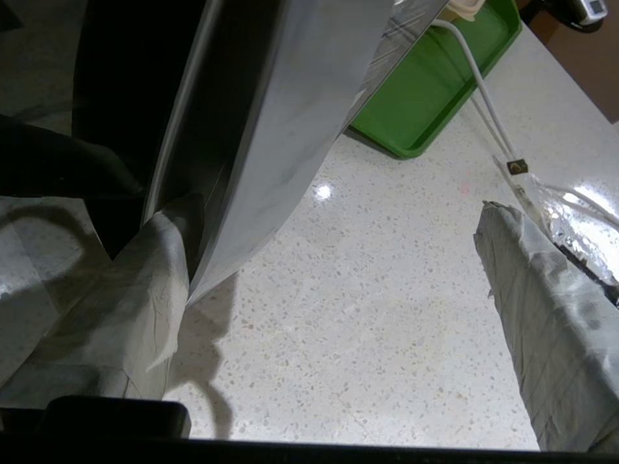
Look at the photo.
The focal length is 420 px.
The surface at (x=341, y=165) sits 361 mm from the camera.
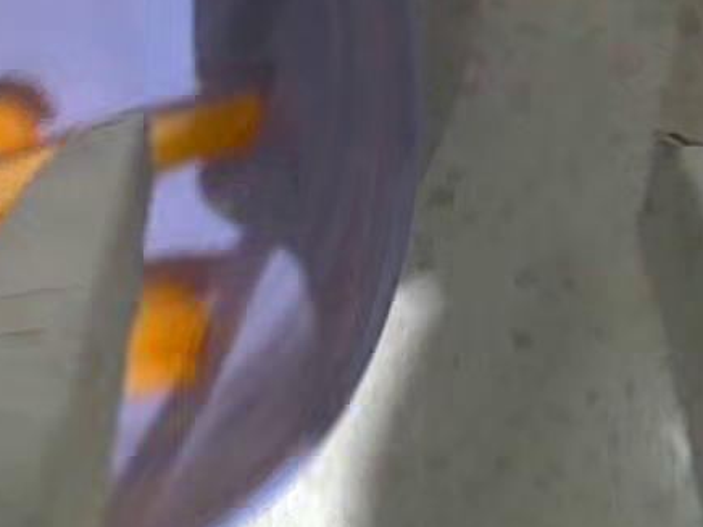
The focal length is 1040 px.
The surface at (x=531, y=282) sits 166 mm from the camera.
